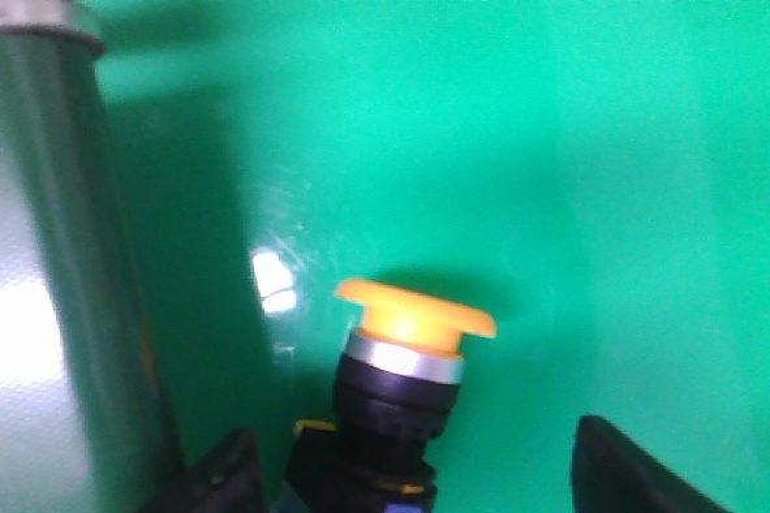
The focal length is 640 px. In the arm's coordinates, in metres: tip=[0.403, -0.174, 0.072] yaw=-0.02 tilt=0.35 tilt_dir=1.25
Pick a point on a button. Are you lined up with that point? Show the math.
Button: pixel (391, 391)
Spot straight below the gripper: (416, 442)
Error right in the picture ≈ -0.005 m
Error up in the picture ≈ 0.012 m
Picture right, in the arm's axes = (cos(yaw), sin(yaw)) = (cos(-0.02), sin(-0.02)) = (1.000, -0.020)
Picture up, in the arm's axes = (-sin(yaw), cos(yaw)) = (0.020, 1.000)
Move = error right * picture right + error up * picture up = -0.005 * (1.000, -0.020) + 0.012 * (0.020, 1.000) = (-0.005, 0.012) m
Target = tip + move = (0.403, -0.174) + (-0.005, 0.012) = (0.398, -0.162) m
Length of the move = sqrt((-0.005)^2 + 0.012^2) = 0.013 m
Lined up (within 0.02 m)? 0.013 < 0.02, so yes
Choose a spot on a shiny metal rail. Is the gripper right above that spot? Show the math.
Shiny metal rail: pixel (51, 326)
Spot straight below the gripper: (416, 442)
Error right in the picture ≈ -0.060 m
Error up in the picture ≈ 0.030 m
Picture right, in the arm's axes = (cos(yaw), sin(yaw)) = (cos(-0.02), sin(-0.02)) = (1.000, -0.020)
Picture up, in the arm's axes = (-sin(yaw), cos(yaw)) = (0.020, 1.000)
Move = error right * picture right + error up * picture up = -0.060 * (1.000, -0.020) + 0.030 * (0.020, 1.000) = (-0.059, 0.031) m
Target = tip + move = (0.403, -0.174) + (-0.059, 0.031) = (0.344, -0.143) m
Length of the move = sqrt((-0.059)^2 + 0.031^2) = 0.067 m
Lined up (within 0.02 m)? 0.067 >= 0.02, so no
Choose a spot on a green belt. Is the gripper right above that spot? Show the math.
Green belt: pixel (653, 195)
Spot straight below the gripper: (416, 442)
Error right in the picture ≈ 0.070 m
Error up in the picture ≈ 0.057 m
Picture right, in the arm's axes = (cos(yaw), sin(yaw)) = (cos(-0.02), sin(-0.02)) = (1.000, -0.020)
Picture up, in the arm's axes = (-sin(yaw), cos(yaw)) = (0.020, 1.000)
Move = error right * picture right + error up * picture up = 0.070 * (1.000, -0.020) + 0.057 * (0.020, 1.000) = (0.071, 0.056) m
Target = tip + move = (0.403, -0.174) + (0.071, 0.056) = (0.474, -0.118) m
Length of the move = sqrt(0.071^2 + 0.056^2) = 0.090 m
Lined up (within 0.02 m)? 0.090 >= 0.02, so no
